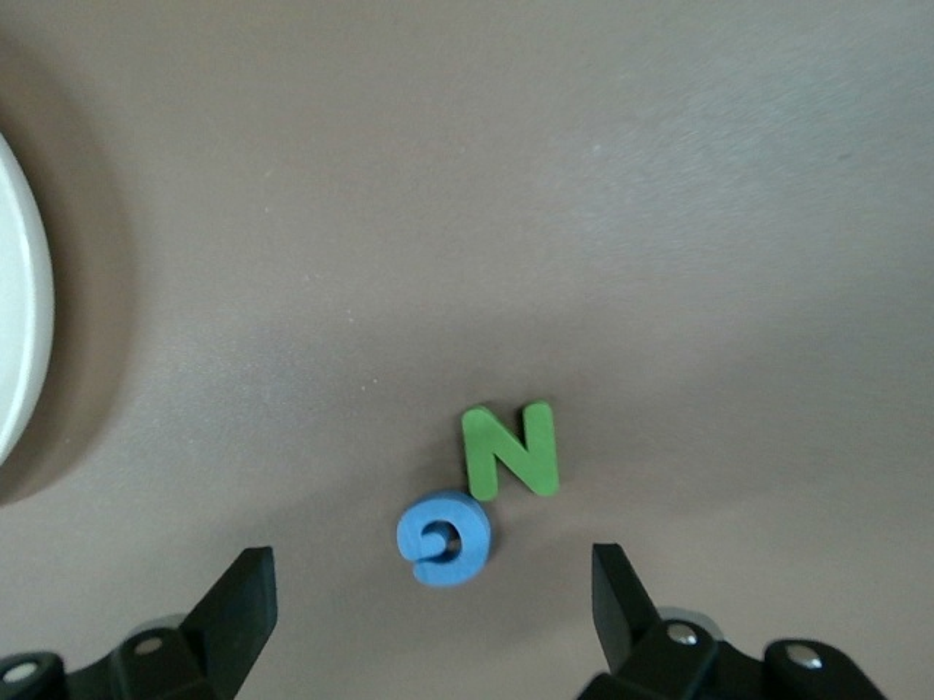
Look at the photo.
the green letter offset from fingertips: Right by 1.7 centimetres, then up by 2.9 centimetres, then forward by 2.6 centimetres.
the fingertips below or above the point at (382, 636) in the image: Above.
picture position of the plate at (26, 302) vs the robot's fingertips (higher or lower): Higher.
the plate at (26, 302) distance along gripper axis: 3.4 centimetres.
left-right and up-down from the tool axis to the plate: Left by 13.8 centimetres, then up by 7.3 centimetres.
